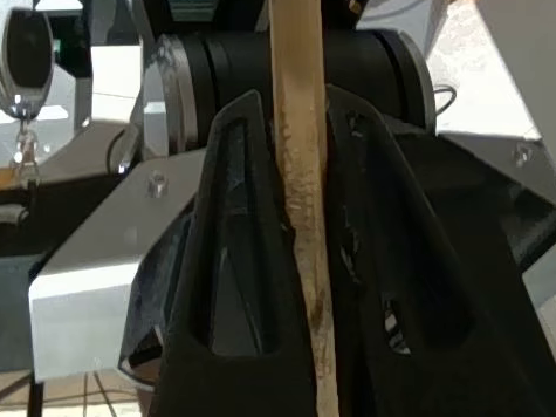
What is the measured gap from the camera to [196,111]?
0.448 metres

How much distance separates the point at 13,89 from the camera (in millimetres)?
389

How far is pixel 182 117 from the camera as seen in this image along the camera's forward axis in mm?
451

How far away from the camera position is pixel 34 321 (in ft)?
1.257

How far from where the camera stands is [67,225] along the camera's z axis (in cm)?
36.7

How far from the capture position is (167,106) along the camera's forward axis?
45.4 centimetres

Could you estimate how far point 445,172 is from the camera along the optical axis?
0.436 meters

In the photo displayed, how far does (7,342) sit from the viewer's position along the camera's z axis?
41.7 centimetres
